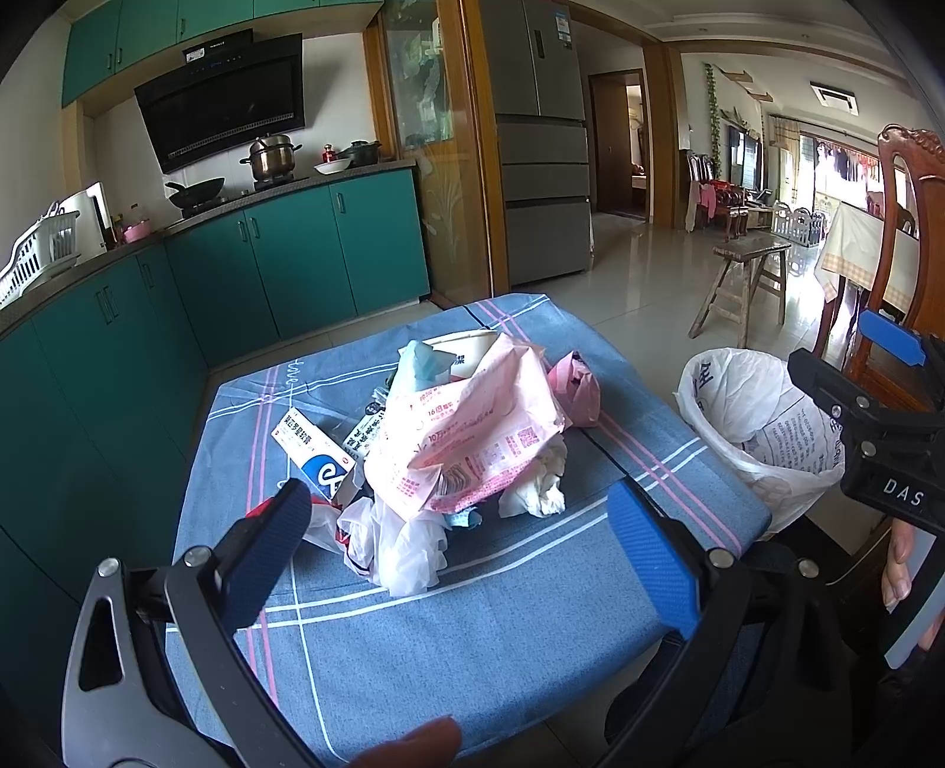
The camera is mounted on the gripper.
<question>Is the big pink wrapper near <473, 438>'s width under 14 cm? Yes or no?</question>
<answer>yes</answer>
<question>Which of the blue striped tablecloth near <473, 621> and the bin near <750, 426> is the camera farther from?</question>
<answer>bin</answer>
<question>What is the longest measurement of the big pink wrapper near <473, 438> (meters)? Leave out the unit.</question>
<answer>0.132</answer>
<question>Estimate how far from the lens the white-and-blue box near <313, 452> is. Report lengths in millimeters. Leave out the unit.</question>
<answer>311</answer>
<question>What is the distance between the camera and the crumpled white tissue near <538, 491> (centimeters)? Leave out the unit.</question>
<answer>24.4</answer>
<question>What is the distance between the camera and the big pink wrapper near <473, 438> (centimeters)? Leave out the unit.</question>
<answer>23.5</answer>
